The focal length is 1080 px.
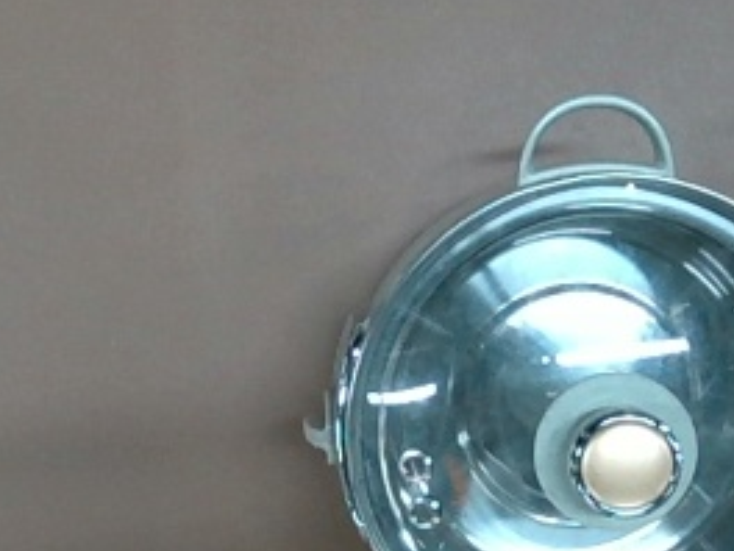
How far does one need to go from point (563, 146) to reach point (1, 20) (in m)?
0.324

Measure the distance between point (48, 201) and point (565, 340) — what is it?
30.4cm

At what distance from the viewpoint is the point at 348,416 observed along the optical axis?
0.511m

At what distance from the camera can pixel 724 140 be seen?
0.607 metres

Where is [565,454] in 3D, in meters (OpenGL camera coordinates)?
(0.085, -0.077, -0.452)

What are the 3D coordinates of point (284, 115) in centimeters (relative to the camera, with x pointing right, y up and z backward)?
(-4.6, 8.9, -62.1)

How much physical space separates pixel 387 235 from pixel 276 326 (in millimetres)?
83

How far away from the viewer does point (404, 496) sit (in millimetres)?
514

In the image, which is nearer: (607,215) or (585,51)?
(607,215)

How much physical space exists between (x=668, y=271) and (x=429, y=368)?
0.436ft

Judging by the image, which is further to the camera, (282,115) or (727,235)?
(282,115)

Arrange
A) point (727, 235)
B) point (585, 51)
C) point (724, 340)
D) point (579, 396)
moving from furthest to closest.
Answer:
point (585, 51) → point (724, 340) → point (727, 235) → point (579, 396)

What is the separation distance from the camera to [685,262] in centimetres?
52.9

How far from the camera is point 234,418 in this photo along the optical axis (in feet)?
2.060

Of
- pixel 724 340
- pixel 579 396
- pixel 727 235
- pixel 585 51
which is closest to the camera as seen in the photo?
pixel 579 396

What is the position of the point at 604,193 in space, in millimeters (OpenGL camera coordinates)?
(107, 36, -487)

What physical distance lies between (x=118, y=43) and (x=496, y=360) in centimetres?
27.7

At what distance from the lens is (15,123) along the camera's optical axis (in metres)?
0.629

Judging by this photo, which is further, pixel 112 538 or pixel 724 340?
pixel 112 538

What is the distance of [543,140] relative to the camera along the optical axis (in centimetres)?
61.5

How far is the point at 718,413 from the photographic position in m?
0.558

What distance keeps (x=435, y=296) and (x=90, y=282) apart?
219 mm

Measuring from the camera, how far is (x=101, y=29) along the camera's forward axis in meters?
0.625
